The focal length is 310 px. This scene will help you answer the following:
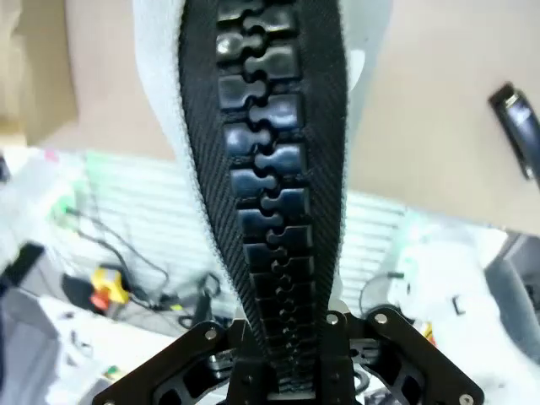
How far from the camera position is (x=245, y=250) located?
63 mm

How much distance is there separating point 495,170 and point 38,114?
0.462 m

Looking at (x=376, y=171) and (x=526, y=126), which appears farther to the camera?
(x=376, y=171)

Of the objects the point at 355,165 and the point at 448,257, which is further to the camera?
the point at 448,257

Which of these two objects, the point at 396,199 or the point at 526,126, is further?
the point at 396,199

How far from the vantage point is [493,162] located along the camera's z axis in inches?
10.29

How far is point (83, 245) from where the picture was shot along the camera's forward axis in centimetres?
63.5

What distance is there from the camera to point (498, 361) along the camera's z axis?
0.291 metres

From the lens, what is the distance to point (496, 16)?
0.571ft

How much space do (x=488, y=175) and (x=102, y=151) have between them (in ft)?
1.410

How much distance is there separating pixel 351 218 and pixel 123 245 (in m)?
0.472

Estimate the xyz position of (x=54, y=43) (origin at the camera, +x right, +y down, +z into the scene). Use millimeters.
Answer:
(-200, -154, 204)

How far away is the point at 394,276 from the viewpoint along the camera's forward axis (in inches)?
20.38

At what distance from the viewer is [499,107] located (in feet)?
0.700

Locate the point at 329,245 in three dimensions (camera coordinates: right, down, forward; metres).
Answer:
(0.013, 0.008, 0.064)

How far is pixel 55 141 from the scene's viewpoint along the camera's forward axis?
0.308 metres
